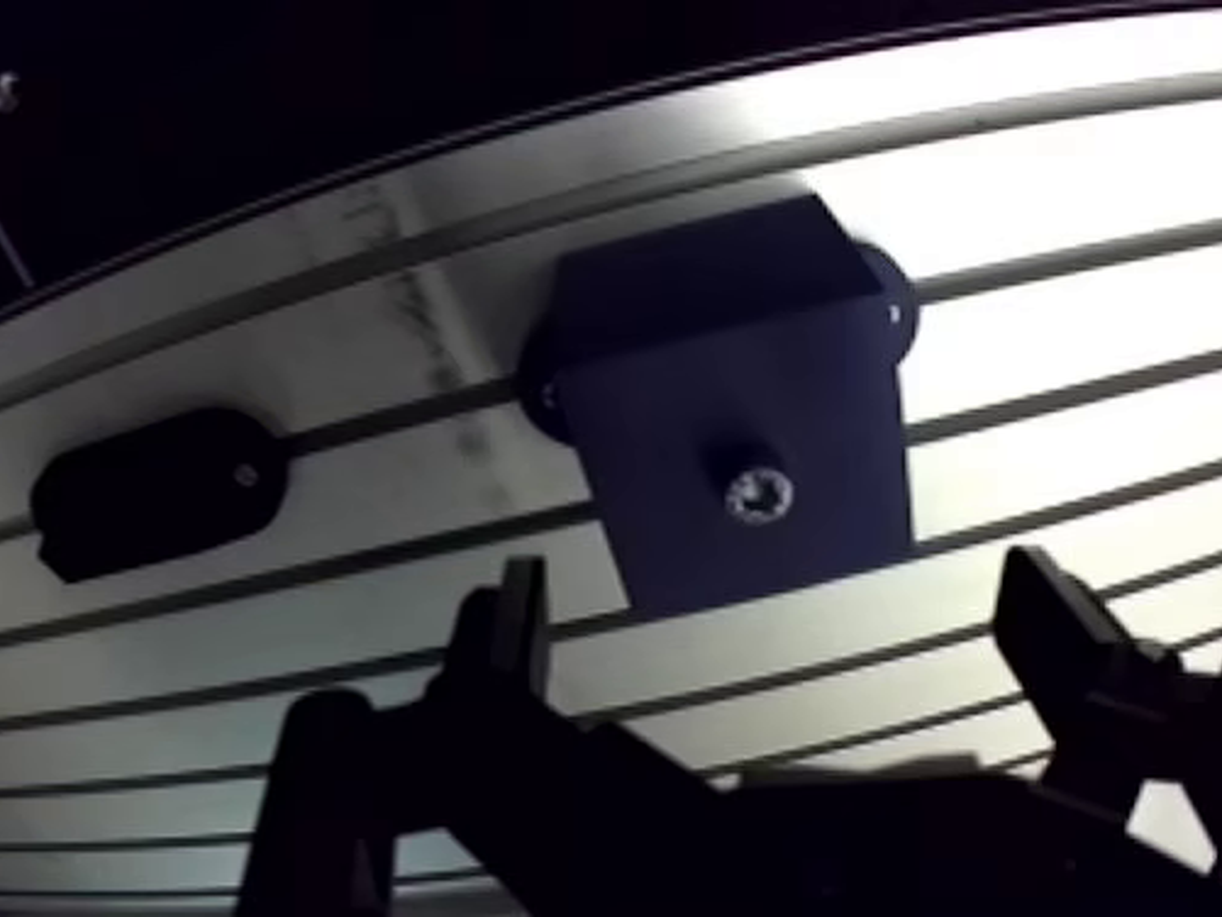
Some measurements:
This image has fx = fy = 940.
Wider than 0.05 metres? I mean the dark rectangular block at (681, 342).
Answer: Yes.
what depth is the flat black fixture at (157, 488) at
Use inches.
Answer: Maybe 11.0 inches.
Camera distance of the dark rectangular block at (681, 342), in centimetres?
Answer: It's 19.6 centimetres away.
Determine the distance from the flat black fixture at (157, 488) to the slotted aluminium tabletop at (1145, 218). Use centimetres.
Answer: Around 32.6 centimetres, point to point.
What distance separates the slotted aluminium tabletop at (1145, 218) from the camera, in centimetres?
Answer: Depth: 24.9 centimetres.
